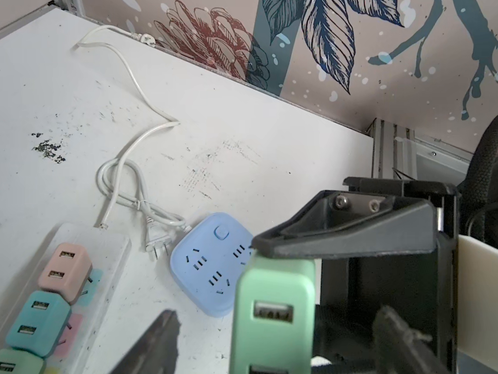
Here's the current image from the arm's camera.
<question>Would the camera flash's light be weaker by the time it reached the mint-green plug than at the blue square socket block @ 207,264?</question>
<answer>no</answer>
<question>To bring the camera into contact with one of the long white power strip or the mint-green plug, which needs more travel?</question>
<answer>the long white power strip</answer>
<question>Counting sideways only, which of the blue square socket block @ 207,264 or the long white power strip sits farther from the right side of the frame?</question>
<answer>the long white power strip</answer>
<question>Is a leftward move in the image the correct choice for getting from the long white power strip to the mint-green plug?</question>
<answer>no</answer>
